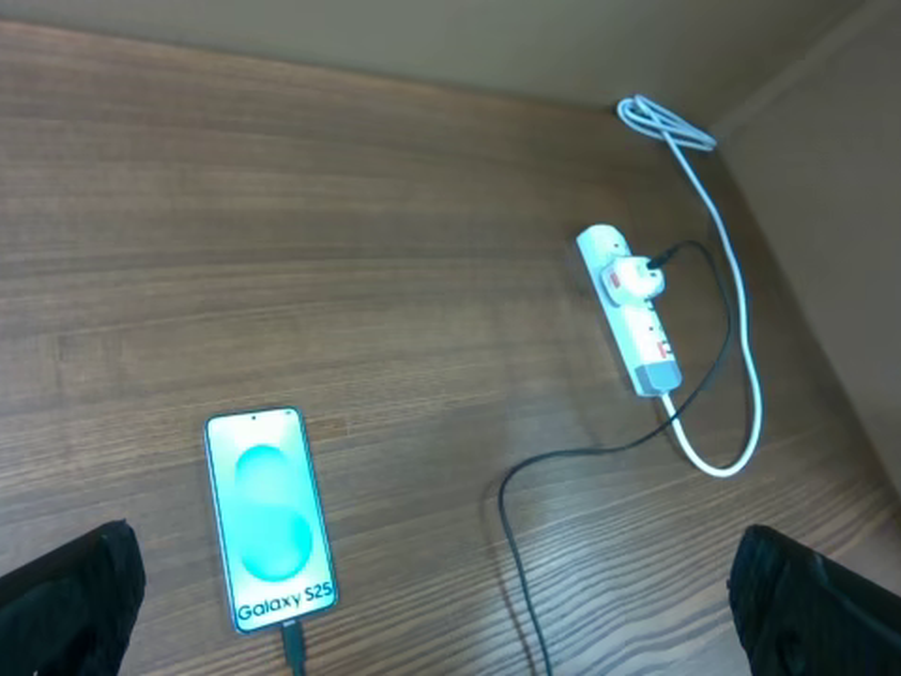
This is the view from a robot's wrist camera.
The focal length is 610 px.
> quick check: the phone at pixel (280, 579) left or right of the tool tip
I'd say left.
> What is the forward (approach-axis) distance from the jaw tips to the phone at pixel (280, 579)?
Close to 226 millimetres.
